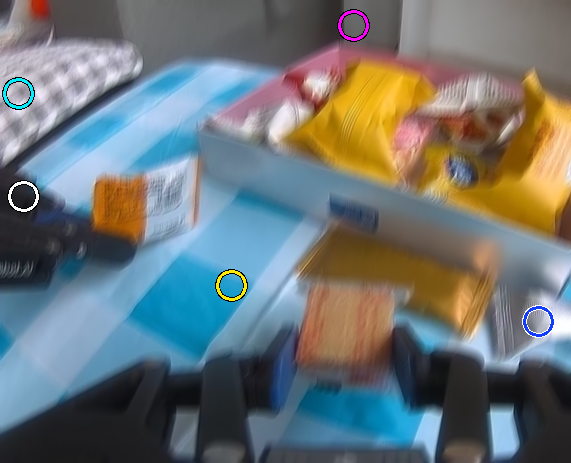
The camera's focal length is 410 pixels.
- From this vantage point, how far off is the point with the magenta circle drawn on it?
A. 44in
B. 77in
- A.
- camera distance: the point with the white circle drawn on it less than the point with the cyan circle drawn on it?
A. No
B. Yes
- B.
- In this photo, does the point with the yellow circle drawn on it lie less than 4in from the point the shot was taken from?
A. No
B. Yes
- A.
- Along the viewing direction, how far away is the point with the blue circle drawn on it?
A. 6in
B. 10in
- A.
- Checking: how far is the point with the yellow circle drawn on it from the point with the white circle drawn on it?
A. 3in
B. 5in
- B.
